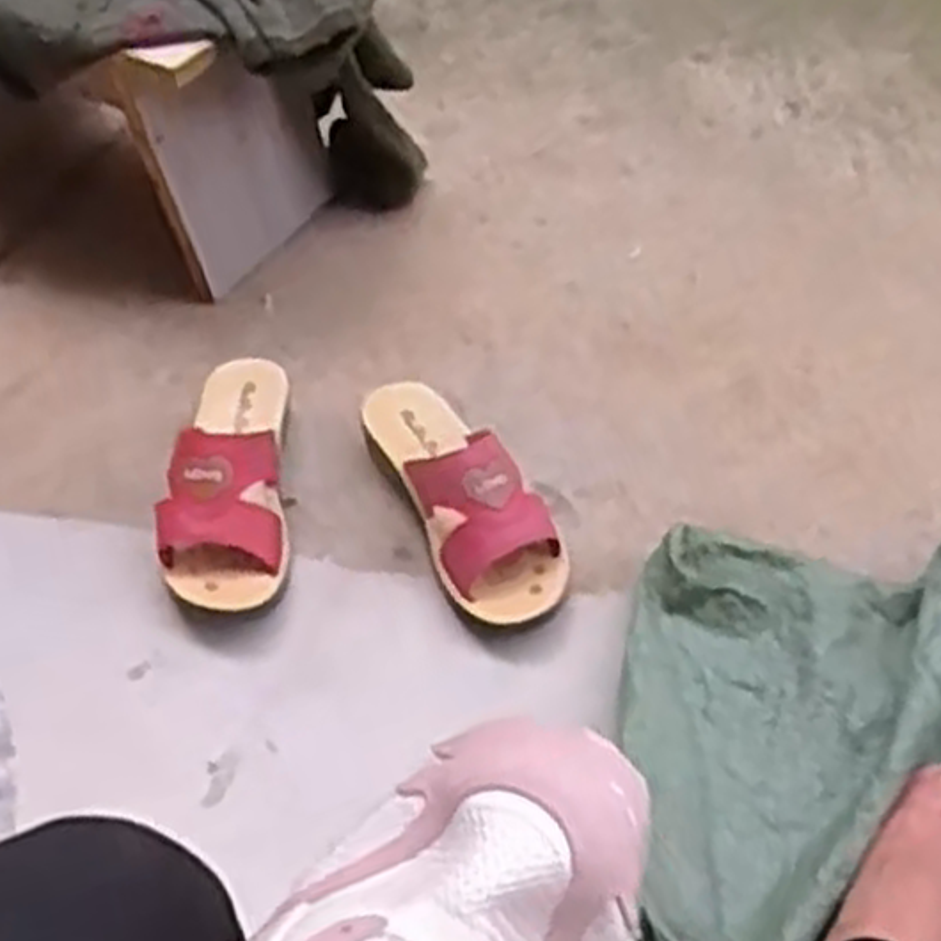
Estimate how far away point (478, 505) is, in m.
0.918
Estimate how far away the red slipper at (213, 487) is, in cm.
96.8
